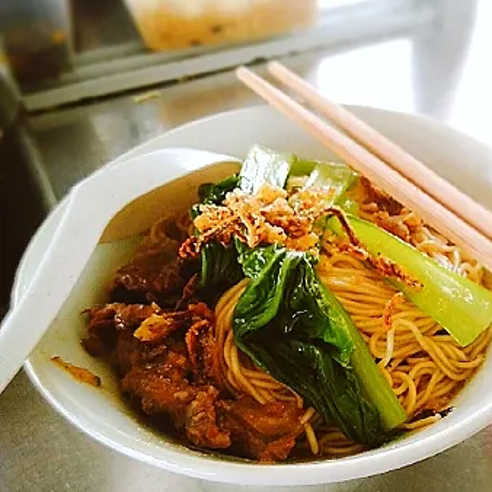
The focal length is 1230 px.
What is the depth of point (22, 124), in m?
0.53
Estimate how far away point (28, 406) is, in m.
0.42
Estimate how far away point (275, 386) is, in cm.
39.4
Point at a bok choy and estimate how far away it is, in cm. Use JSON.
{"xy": [309, 319], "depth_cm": 38.3}
